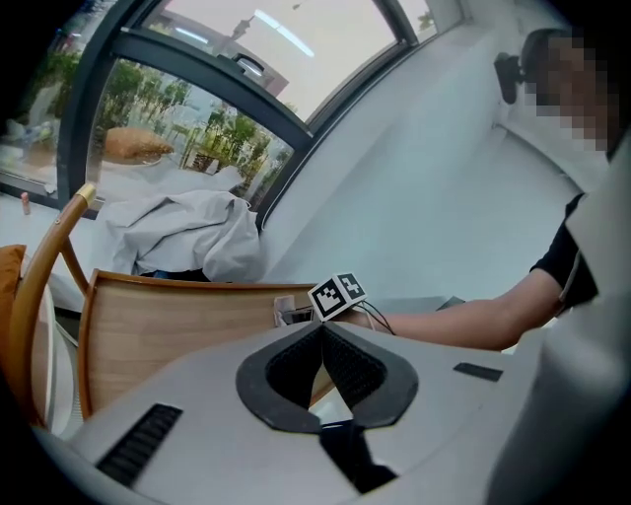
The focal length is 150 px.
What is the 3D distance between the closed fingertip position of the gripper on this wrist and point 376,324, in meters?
0.169

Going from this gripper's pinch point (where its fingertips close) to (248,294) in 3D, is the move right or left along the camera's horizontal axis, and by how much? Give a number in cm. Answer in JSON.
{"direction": "left", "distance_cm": 17.1}

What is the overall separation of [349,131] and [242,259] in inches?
24.18

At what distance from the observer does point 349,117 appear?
48.1 cm

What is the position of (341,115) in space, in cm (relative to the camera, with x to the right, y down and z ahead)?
(9.8, -55.0, 48.1)

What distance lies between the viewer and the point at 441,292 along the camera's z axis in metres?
0.927

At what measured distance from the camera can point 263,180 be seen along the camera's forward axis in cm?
75.5

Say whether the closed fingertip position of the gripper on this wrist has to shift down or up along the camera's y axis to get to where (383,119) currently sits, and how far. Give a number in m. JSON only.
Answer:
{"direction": "up", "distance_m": 0.516}

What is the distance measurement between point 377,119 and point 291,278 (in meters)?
0.775

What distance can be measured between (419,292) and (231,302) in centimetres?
125.6

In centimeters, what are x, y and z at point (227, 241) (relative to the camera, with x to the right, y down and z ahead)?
(-28.3, -3.0, 42.6)

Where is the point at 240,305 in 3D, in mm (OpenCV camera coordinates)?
(-170, 120, 296)

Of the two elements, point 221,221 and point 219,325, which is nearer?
point 219,325

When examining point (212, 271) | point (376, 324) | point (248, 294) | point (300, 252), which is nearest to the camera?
point (376, 324)

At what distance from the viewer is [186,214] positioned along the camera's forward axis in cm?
41.7

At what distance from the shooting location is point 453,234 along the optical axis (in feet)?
2.918

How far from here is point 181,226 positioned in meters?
0.381

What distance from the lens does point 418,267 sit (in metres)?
1.031

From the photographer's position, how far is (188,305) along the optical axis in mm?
217

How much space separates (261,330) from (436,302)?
1.286m

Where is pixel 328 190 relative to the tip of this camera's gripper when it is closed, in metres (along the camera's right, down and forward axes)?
(0.030, -0.259, 0.380)

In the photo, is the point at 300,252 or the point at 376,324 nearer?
the point at 376,324

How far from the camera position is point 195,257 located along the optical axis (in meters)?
0.391

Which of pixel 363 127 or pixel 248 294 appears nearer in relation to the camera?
pixel 248 294

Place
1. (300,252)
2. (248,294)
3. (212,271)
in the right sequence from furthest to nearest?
(300,252) > (212,271) > (248,294)

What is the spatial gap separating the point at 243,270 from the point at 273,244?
18.4 centimetres

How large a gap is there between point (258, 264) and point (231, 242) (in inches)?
5.37
